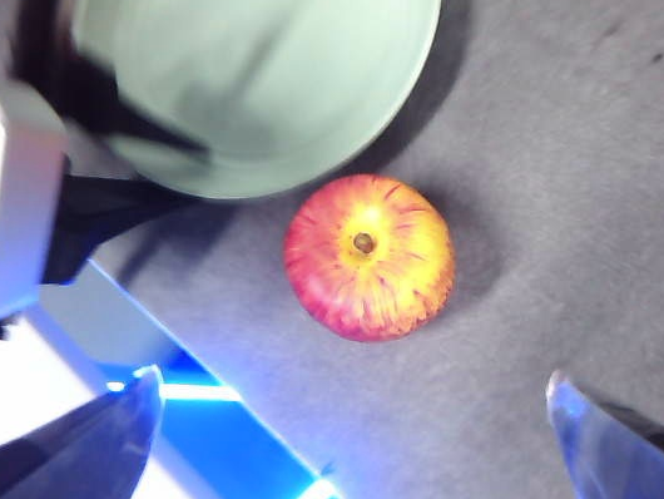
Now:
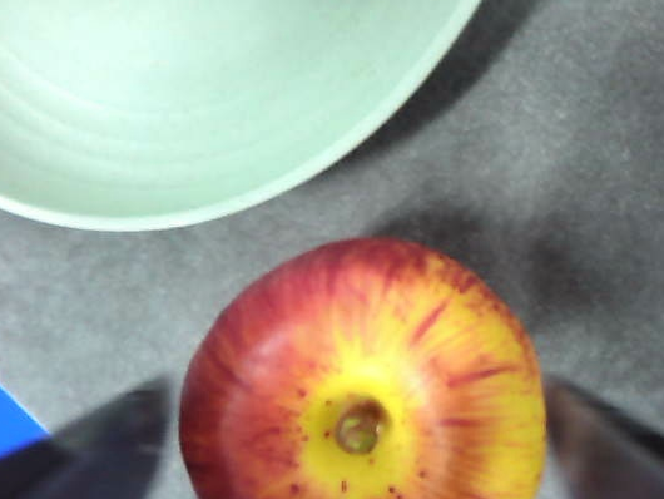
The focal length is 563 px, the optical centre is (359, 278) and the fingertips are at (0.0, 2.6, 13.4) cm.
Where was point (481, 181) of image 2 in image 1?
[428, 174]
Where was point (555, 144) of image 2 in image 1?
[462, 154]
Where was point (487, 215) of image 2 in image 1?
[431, 190]
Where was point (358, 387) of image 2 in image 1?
[363, 228]
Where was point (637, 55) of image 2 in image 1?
[496, 110]
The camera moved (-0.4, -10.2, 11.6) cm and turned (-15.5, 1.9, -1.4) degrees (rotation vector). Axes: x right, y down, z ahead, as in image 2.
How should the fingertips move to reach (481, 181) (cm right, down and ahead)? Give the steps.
Match in image 1: (428, 174)
Lens distortion: small
Without the rotation = (428, 174) rotated by (15.5, -1.9, 1.4) degrees = (419, 6)
Disparity in y = 6 - 181 = -175 px
Pixels from centre = 6 - 278 = -272 px
Depth = (focal length * move down - pixels from centre * move ahead) / disparity = (563 * (-10.2) - (-272) * 11.6) / (-175) = (-5742.6 - (-3155.2)) / (-175) = -2587.4 / (-175) = 14.8 cm
Right of the camera = (x - centre x) * depth / focal length = (481 - 359) * 14.8 / 563 = 3.2 cm
Down from the camera = (y - centre y) * depth / focal length = (181 - 278) * 14.8 / 563 = -2.5 cm
From the fingertips = (right, down, depth) - fingertips = (3.2, -2.5, 14.8) - (0.0, 2.6, 13.4) = (3.2, -5.1, 1.4) cm
Between the fingers? no
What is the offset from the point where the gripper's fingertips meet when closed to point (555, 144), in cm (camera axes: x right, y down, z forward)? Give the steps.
Match in image 1: (462, 154)
Lens distortion: small
Without the rotation = (462, 154) rotated by (15.5, -1.9, 1.4) degrees = (458, -16)
Disparity in y = -16 - 144 = -160 px
Pixels from centre = -16 - 278 = -294 px
Depth = (focal length * move down - pixels from centre * move ahead) / disparity = (563 * (-10.2) - (-294) * 11.6) / (-160) = (-5742.6 - (-3410.4)) / (-160) = -2332.2 / (-160) = 14.6 cm
Right of the camera = (x - centre x) * depth / focal length = (555 - 359) * 14.6 / 563 = 5.1 cm
Down from the camera = (y - centre y) * depth / focal length = (144 - 278) * 14.6 / 563 = -3.5 cm
From the fingertips = (right, down, depth) - fingertips = (5.1, -3.5, 14.6) - (0.0, 2.6, 13.4) = (5.1, -6.1, 1.2) cm
Between the fingers? no
